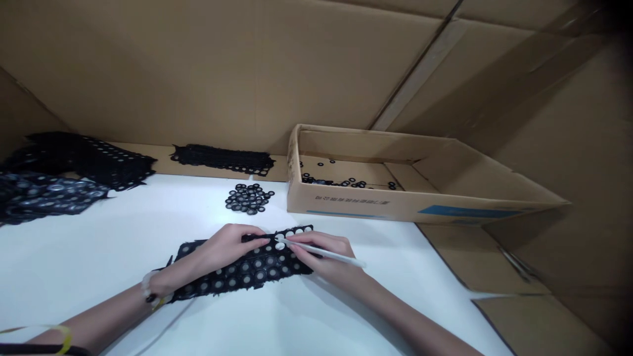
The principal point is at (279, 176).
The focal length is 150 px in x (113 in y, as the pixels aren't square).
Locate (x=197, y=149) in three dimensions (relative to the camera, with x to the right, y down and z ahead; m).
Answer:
(-0.281, -0.124, 0.532)

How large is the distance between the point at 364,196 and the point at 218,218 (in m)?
0.312

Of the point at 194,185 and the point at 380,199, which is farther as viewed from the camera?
the point at 194,185

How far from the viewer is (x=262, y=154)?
0.563 metres

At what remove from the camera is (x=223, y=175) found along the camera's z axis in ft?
1.510

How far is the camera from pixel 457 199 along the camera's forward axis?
0.278 meters

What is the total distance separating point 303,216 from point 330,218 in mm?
63

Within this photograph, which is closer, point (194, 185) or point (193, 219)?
point (193, 219)

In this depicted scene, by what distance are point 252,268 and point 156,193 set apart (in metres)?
0.326

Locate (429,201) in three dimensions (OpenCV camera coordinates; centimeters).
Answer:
(27.9, 6.2, 28.6)

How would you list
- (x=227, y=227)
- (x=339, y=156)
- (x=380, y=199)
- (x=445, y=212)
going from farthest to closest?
(x=339, y=156), (x=445, y=212), (x=380, y=199), (x=227, y=227)

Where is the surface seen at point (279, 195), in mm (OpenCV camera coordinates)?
(1, 68, 419)

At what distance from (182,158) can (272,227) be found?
401mm

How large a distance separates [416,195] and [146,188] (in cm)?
59.4

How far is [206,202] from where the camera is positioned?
37.7 cm

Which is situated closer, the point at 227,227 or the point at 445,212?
the point at 227,227

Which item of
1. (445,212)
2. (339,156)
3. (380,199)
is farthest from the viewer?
(339,156)

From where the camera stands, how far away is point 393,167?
0.551 metres

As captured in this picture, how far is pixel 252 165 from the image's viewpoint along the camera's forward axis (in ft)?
1.660

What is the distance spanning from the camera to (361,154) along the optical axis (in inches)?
21.22

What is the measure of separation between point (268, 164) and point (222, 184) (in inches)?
6.79

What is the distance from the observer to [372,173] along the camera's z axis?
0.517 m

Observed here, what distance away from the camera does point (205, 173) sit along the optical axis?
457 mm
